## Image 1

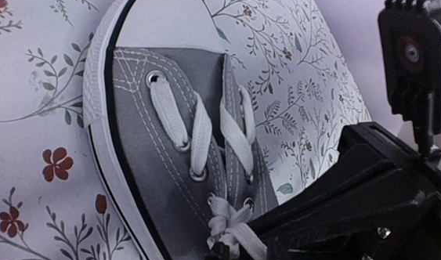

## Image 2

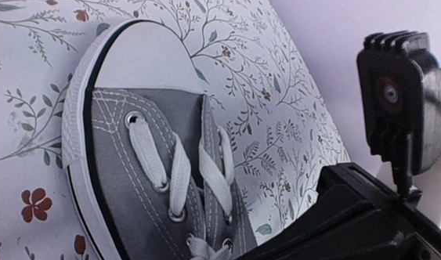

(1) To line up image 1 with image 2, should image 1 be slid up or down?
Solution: down
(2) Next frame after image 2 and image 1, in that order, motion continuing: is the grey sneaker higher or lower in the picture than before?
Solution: higher
